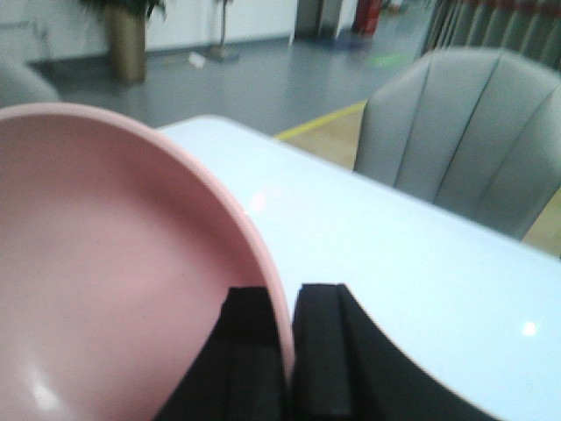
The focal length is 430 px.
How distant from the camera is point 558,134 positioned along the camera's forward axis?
0.914m

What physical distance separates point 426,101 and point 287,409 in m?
1.120

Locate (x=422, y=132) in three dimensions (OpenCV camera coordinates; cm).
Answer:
(37.6, -17.7, 112.7)

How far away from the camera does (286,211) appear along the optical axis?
0.640 m

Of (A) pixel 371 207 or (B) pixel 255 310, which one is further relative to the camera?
(A) pixel 371 207

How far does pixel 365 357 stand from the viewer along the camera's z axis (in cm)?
8.1

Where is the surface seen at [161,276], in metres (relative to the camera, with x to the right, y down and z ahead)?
(-0.043, 0.028, 0.160)

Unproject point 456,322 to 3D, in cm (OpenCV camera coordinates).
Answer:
(20.4, 13.9, 49.7)

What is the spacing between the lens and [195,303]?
0.158 m

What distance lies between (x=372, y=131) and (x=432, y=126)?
15.4cm

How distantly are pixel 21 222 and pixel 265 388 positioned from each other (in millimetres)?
118

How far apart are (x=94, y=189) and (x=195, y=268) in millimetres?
45

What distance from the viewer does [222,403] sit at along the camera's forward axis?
70mm

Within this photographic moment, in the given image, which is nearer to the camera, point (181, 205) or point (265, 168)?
point (181, 205)

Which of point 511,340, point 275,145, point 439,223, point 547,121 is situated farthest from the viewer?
point 547,121

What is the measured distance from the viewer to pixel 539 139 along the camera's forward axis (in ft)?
3.091

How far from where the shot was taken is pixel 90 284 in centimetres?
16.2

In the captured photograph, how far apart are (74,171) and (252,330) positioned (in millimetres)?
90

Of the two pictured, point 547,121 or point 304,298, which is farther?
point 547,121

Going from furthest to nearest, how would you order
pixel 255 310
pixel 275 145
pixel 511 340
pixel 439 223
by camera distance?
pixel 275 145 → pixel 439 223 → pixel 511 340 → pixel 255 310

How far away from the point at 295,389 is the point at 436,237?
1.955ft

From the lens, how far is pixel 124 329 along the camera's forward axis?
0.529 ft

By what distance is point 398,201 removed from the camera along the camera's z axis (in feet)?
2.316
